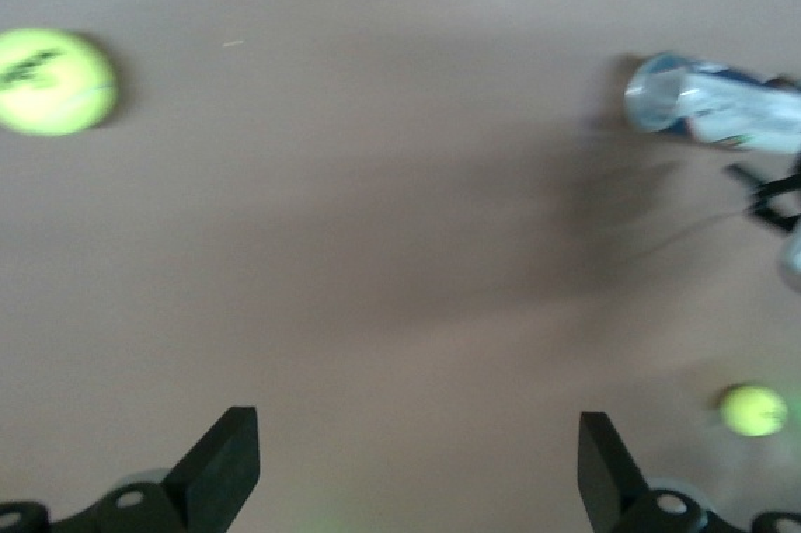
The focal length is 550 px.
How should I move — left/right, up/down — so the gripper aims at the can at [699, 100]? right by 8.5 inches; up by 5.9 inches
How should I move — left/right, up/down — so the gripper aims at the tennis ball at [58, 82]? left by 9.4 inches; up by 5.6 inches
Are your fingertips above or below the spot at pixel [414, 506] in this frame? above
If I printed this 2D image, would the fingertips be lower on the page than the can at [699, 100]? yes
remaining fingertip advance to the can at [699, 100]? 11.9 inches
